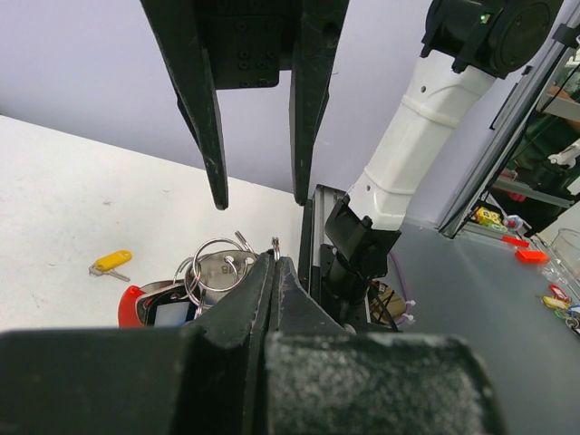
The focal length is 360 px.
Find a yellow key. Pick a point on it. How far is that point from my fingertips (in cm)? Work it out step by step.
Where the fingertips would meet: at (276, 262), depth ≈ 14.9 cm
Yellow key: at (110, 262), depth ≈ 46.2 cm
Forward = object depth - fingertip depth = 46.2 - 14.9 = 31.3 cm
Right of the fingertips ≈ -22.7 cm
Down from the fingertips ≈ 3.6 cm
Straight-line distance = sqrt(forward^2 + right^2 + down^2) = sqrt(31.3^2 + (-22.7)^2 + 3.6^2) = 38.8 cm
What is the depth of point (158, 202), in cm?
59.7
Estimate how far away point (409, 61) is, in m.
0.626
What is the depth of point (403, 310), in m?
0.538
